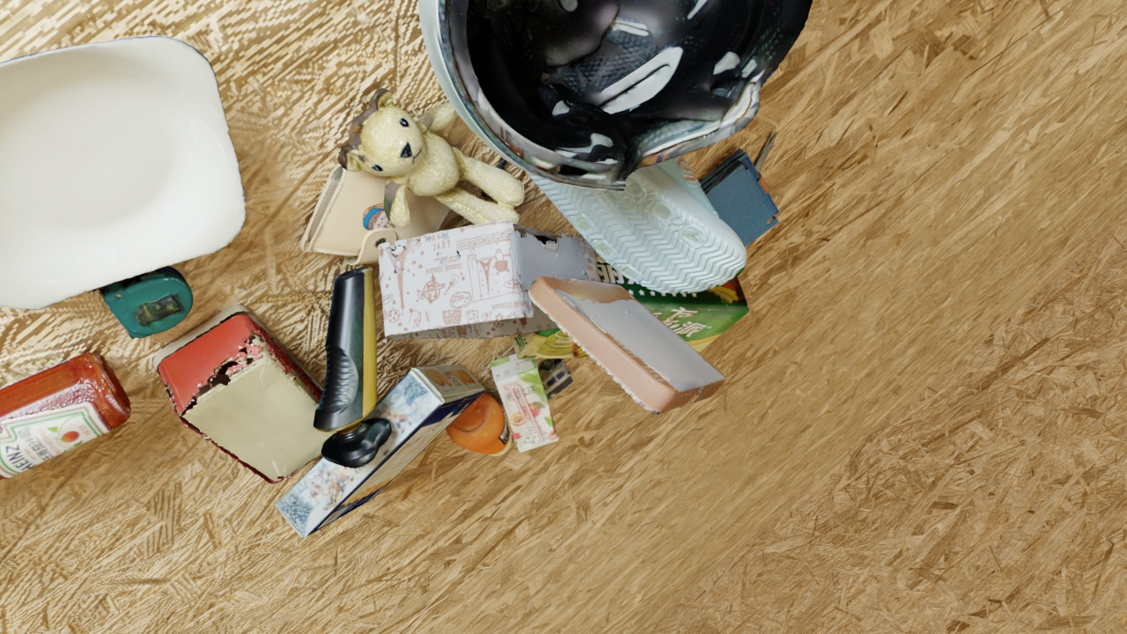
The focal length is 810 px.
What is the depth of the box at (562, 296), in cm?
66.2
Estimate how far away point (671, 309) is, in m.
0.837
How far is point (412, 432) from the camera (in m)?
0.779
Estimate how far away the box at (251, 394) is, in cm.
67.9
